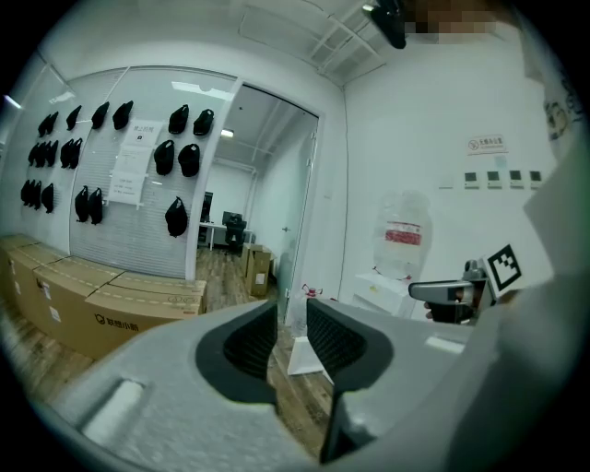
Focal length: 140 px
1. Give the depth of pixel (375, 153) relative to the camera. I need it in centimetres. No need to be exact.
97
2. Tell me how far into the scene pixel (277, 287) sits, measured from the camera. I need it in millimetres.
2112
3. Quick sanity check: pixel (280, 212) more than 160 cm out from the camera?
yes
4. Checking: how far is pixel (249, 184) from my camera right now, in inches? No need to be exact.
177
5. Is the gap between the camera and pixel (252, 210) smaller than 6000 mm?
yes
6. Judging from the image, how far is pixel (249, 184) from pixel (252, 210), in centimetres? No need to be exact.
90
